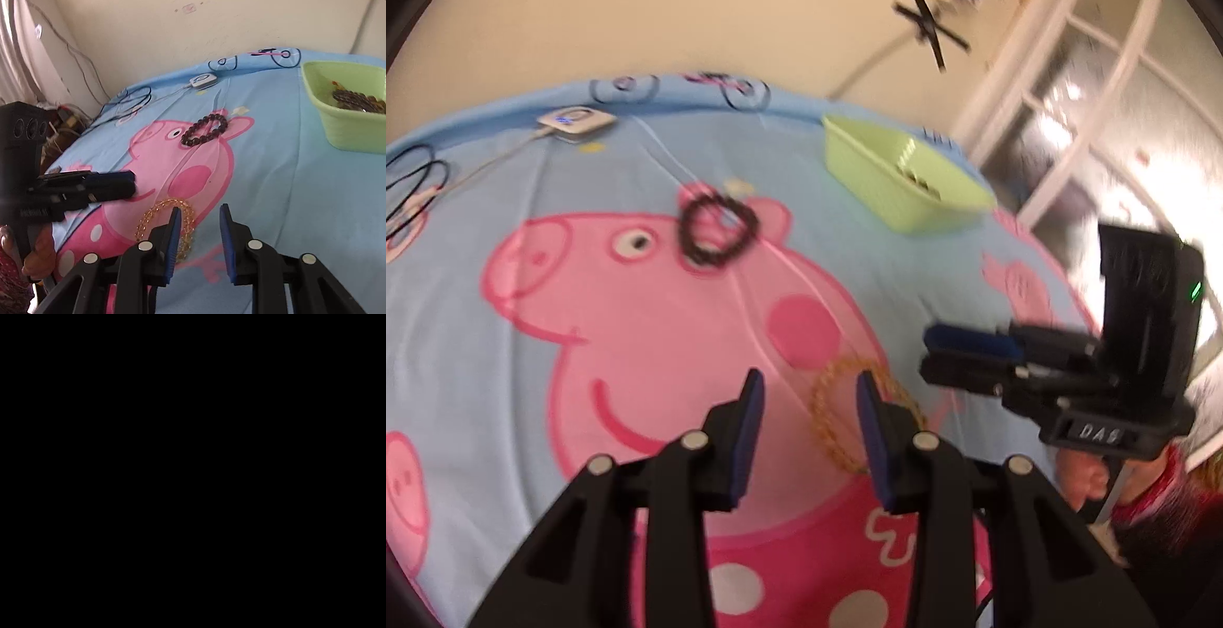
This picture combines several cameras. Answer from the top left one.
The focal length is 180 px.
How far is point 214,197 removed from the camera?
0.16 meters

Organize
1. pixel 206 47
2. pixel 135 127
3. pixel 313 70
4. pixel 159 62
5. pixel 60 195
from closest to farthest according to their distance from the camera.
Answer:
pixel 60 195, pixel 313 70, pixel 135 127, pixel 206 47, pixel 159 62

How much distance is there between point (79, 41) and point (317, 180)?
919 mm

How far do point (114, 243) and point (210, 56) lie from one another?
47.5 cm

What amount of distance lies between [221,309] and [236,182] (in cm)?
11.0

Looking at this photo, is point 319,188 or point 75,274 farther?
point 319,188

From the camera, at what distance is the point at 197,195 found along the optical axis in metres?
0.17

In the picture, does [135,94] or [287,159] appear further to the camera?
[135,94]

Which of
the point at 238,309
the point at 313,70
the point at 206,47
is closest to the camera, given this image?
the point at 238,309

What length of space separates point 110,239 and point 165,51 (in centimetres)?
51.7

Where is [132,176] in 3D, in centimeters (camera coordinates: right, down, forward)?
(-6.5, 2.0, 18.6)

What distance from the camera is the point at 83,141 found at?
18.99 inches

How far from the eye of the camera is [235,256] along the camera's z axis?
0.07 meters

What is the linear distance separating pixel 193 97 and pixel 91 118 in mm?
578

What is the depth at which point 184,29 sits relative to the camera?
15.90 inches

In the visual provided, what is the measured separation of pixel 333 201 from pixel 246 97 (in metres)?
0.22

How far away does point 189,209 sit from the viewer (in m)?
0.16

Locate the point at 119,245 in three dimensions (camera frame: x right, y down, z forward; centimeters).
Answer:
(-7.5, 8.8, 15.5)

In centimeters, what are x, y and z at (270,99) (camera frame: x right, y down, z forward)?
(12.1, -9.2, 25.5)

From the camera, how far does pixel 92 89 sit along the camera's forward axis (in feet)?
2.25

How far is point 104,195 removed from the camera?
0.14 metres

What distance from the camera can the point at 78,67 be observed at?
61.3 cm

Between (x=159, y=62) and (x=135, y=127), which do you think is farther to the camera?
(x=159, y=62)
